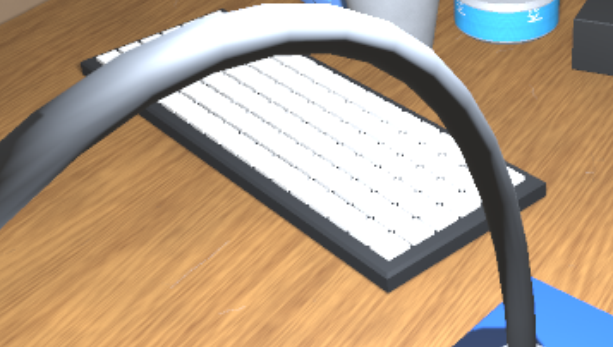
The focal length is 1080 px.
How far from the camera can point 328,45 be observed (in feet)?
0.87

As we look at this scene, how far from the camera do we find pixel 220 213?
68.3 centimetres

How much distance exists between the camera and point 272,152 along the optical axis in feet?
2.33

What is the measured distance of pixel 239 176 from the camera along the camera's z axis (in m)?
0.69

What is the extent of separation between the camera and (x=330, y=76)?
781mm

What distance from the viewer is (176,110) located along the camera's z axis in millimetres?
763

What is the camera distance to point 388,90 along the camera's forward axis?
0.79 m
